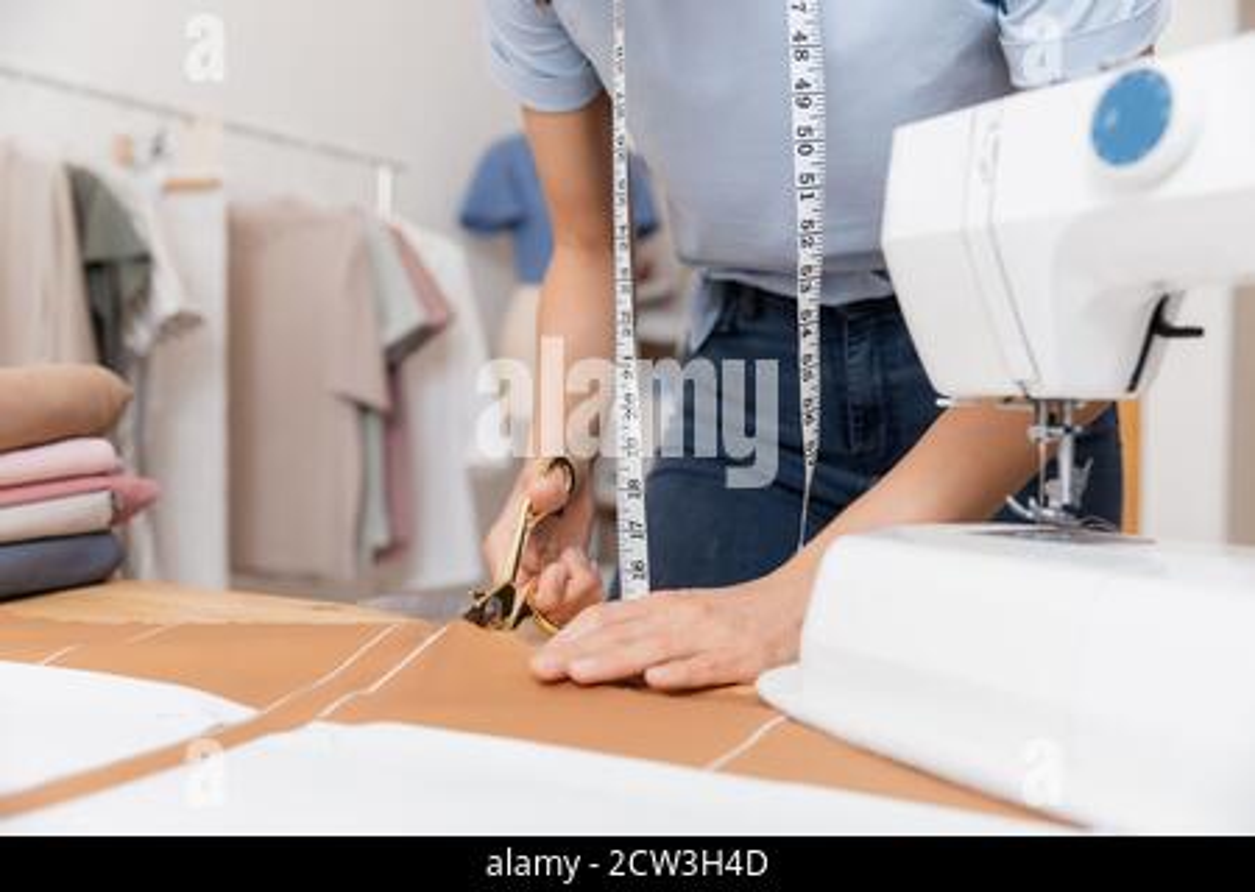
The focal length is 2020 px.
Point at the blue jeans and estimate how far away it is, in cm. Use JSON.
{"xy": [849, 441], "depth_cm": 158.1}
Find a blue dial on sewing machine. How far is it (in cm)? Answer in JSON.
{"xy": [1133, 118], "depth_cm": 106.8}
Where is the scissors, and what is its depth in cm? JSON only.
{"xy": [506, 589], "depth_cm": 139.6}
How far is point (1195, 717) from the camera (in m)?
1.01
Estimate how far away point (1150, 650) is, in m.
1.03
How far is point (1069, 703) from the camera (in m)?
1.05
